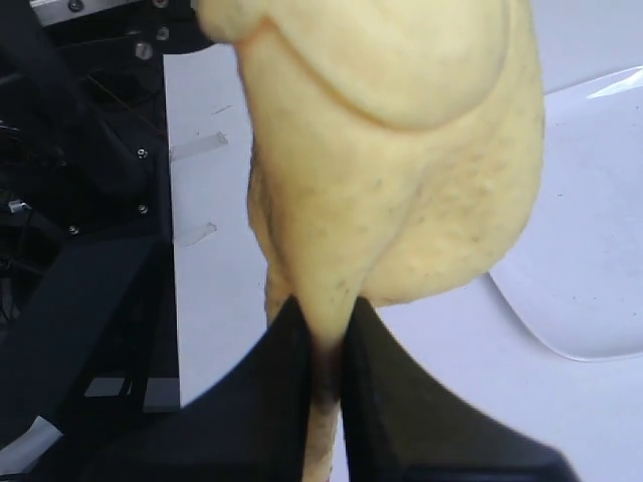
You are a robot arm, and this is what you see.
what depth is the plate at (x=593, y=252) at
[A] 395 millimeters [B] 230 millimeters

A

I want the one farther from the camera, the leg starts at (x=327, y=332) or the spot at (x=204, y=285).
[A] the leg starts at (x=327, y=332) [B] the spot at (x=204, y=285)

B

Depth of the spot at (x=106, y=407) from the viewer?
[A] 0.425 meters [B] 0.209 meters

A

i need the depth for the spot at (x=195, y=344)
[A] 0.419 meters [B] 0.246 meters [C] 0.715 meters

A

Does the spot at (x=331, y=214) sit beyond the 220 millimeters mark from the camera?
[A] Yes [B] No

B

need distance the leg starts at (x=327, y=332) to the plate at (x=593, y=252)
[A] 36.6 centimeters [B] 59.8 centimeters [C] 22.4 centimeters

A

